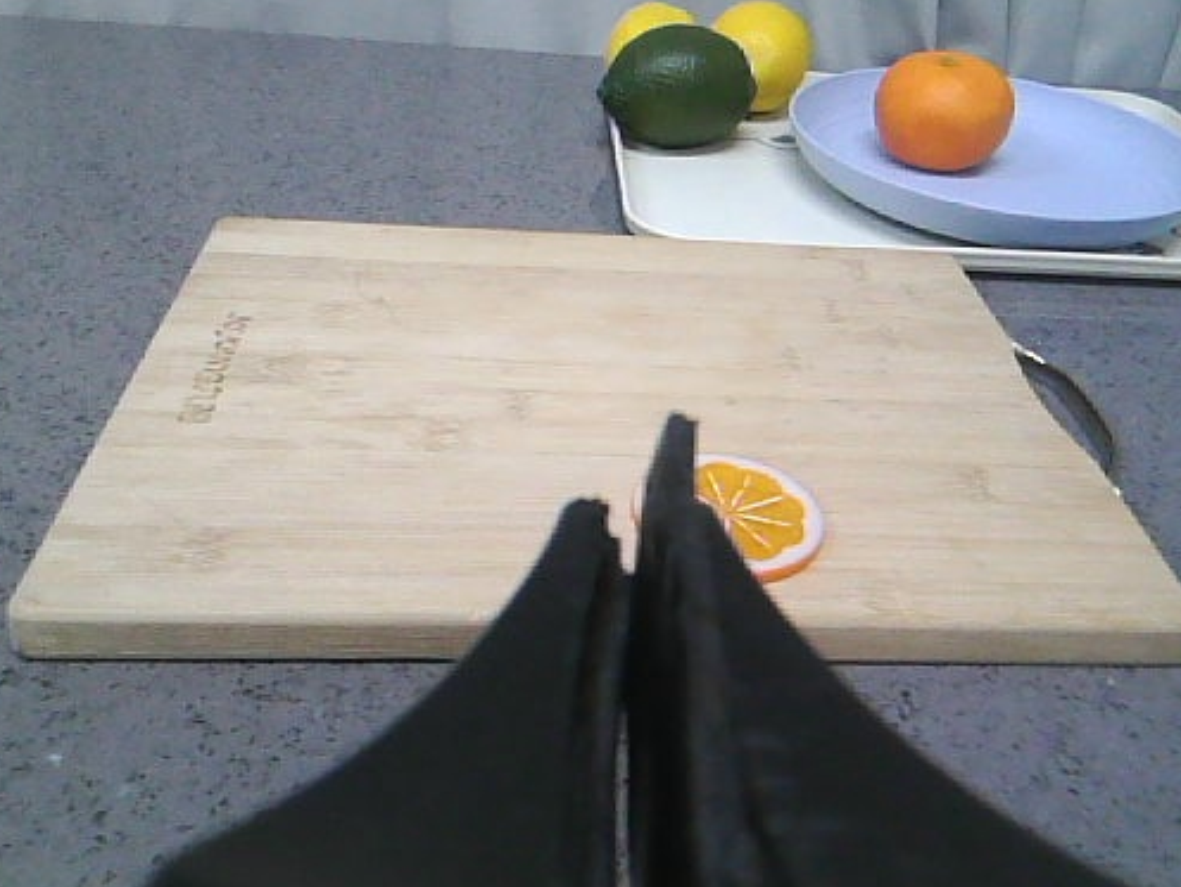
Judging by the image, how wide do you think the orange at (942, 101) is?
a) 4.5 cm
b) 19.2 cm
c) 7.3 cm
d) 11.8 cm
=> c) 7.3 cm
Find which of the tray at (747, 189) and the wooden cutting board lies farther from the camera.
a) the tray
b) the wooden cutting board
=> a) the tray
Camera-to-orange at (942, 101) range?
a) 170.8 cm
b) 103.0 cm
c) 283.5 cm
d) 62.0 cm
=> d) 62.0 cm
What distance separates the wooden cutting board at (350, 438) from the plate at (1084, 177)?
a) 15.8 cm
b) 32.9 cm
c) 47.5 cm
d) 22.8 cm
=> c) 47.5 cm
